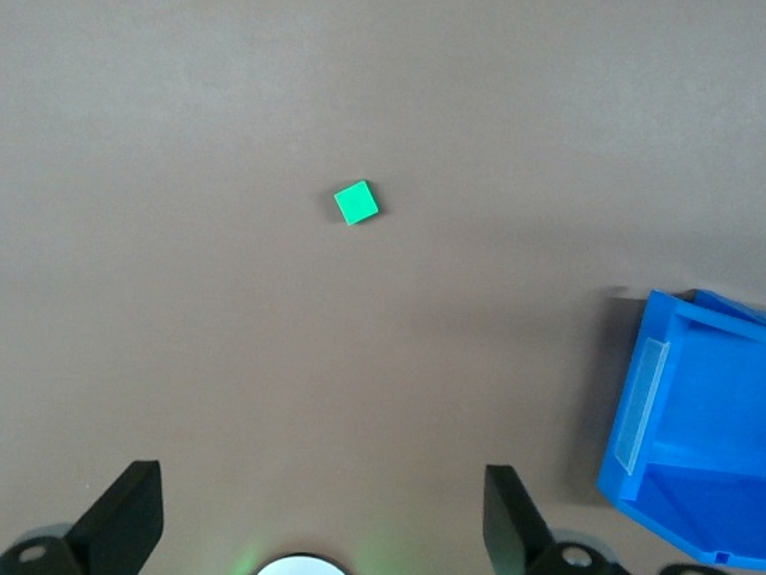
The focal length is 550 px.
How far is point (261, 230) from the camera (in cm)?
60.2
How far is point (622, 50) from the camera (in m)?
0.538
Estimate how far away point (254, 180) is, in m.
0.589
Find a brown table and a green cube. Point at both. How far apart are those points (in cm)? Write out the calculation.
Brown table: pixel (113, 118), depth ≈ 58.0 cm
Green cube: pixel (357, 203), depth ≈ 56.0 cm
Difference in the image plane ≈ 27.6 cm
Depth difference = 58.0 − 56.0 = 2.0 cm
Total distance = √(difference in the image plane² + depth difference²) = √(27.6² + 2.0²) = 27.7 cm
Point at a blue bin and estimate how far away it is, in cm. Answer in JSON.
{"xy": [714, 436], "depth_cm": 62.9}
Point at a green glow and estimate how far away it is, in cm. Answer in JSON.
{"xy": [245, 564], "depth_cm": 71.4}
